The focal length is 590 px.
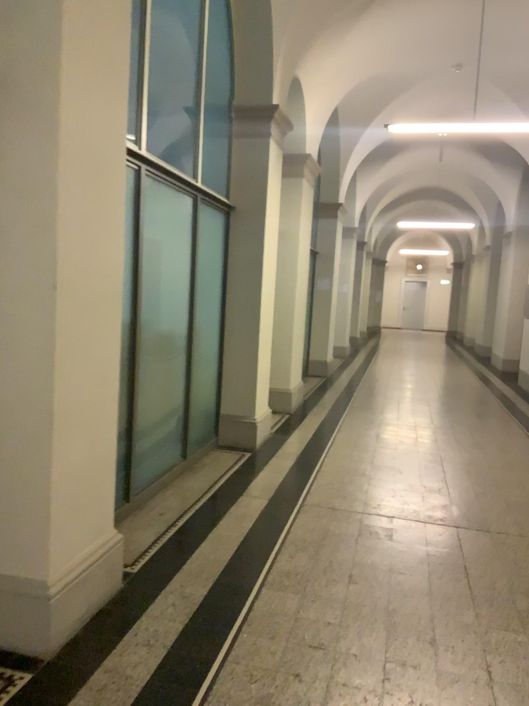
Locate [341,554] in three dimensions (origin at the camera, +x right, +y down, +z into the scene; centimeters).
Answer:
(43, 116, 328)

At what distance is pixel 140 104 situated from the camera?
3424mm

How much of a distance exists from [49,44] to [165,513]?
2.65 meters

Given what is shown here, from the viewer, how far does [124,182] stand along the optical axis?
10.7 feet

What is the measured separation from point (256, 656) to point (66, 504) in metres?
0.96

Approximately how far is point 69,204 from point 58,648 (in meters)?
1.72

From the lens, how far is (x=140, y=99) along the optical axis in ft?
11.2

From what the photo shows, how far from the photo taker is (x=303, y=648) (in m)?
2.41

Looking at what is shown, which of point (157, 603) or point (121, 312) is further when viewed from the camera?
point (121, 312)

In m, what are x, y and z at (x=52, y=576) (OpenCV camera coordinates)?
(-0.82, 0.90, 2.30)

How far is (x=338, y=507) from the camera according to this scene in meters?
3.97

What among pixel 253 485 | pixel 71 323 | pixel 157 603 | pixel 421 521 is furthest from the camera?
pixel 253 485

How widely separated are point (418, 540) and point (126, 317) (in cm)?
217

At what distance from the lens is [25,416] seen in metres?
2.29

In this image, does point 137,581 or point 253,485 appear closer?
point 137,581

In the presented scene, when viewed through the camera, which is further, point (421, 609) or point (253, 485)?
point (253, 485)

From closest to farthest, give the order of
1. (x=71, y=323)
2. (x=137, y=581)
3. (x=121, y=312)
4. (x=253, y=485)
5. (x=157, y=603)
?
(x=71, y=323) → (x=157, y=603) → (x=137, y=581) → (x=121, y=312) → (x=253, y=485)

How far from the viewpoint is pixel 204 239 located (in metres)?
4.56

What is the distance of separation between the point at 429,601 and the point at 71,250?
2.27m

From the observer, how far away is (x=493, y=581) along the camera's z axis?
3061 millimetres

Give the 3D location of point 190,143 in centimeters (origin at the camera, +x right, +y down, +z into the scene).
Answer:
(-53, -147, 431)

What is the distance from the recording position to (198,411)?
4930 millimetres

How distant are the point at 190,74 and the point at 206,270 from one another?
4.63ft
